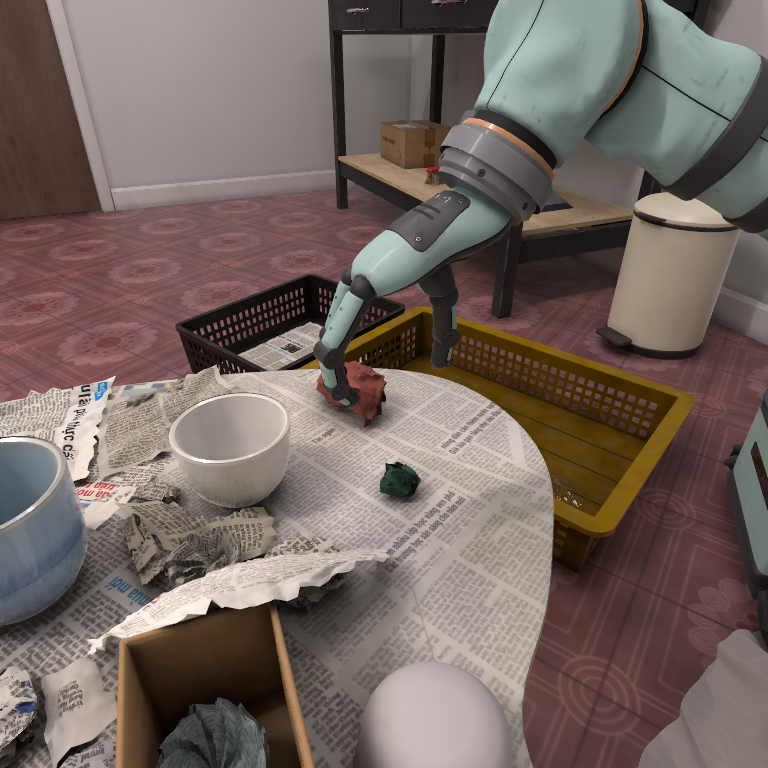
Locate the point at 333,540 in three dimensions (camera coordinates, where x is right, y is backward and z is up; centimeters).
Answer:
(-3.7, -40.3, -11.5)

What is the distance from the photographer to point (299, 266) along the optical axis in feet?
6.64

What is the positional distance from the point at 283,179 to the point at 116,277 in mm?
1295

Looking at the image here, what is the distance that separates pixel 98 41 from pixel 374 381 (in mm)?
2627

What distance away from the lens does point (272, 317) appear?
1530 millimetres

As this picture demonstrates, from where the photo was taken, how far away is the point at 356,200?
284.8 cm

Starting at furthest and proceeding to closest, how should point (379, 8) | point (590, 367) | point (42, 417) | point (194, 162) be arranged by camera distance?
point (194, 162) → point (379, 8) → point (590, 367) → point (42, 417)

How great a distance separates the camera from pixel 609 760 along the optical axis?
64.0 centimetres

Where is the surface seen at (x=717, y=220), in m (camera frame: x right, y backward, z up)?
(0.758, -1.249, 0.372)

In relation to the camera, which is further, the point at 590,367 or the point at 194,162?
the point at 194,162

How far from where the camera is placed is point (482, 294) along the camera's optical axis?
71.08 inches

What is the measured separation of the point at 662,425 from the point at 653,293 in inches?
20.42

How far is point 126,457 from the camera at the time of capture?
475 millimetres

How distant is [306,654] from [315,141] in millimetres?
2980

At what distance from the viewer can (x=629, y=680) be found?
2.363 ft

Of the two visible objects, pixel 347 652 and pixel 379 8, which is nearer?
pixel 347 652

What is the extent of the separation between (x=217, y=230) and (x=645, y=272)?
5.800 feet

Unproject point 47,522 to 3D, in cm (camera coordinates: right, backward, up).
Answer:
(-19.5, -31.8, -8.0)

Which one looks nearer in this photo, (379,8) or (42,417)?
(42,417)

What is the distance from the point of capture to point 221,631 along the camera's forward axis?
0.27m

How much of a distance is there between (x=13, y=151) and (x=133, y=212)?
1.701 ft

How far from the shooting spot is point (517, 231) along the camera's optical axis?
1513 mm

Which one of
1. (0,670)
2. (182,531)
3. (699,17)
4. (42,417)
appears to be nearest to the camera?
(0,670)
